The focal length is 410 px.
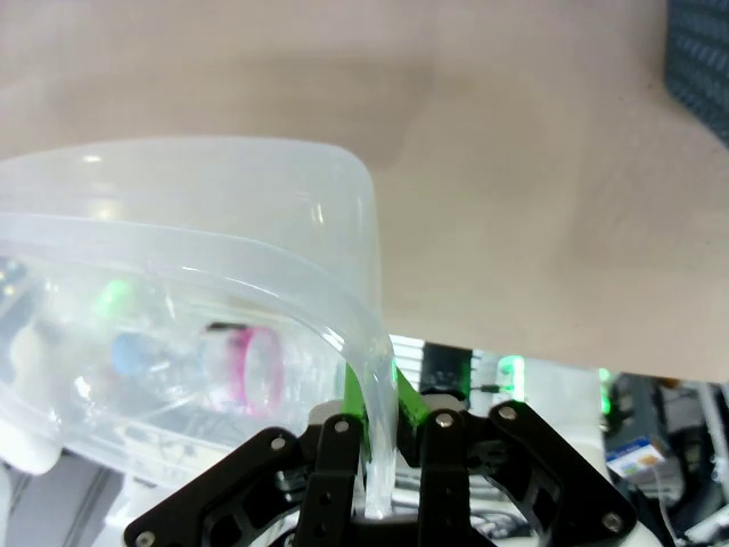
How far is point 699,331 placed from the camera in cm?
33.5

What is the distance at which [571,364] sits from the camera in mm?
397

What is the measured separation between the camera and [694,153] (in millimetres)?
234

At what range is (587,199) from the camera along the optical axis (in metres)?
0.284

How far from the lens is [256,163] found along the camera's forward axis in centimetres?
30.5

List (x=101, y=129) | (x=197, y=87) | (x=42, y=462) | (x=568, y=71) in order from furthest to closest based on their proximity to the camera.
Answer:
(x=42, y=462), (x=101, y=129), (x=197, y=87), (x=568, y=71)

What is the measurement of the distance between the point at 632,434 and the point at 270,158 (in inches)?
63.29

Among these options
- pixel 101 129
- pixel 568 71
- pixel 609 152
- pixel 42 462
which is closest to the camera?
pixel 568 71

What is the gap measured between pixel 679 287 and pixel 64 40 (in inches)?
24.51

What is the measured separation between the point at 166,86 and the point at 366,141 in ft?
0.568

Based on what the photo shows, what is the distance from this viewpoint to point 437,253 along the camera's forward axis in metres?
0.345

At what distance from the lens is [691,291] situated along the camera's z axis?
1.014ft

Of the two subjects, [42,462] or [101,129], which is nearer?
[101,129]

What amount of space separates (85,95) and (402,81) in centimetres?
29.3

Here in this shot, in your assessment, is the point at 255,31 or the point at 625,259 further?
the point at 625,259

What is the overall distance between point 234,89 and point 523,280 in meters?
0.286

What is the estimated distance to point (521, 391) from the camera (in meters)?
0.537

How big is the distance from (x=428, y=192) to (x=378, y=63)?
0.105 metres

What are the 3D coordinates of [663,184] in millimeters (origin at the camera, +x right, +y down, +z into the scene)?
(233, -77, 258)

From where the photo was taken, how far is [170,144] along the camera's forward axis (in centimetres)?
31.7

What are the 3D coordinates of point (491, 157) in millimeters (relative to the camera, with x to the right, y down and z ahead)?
(92, -90, 282)

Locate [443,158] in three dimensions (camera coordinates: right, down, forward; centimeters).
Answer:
(5.7, -9.0, 29.1)
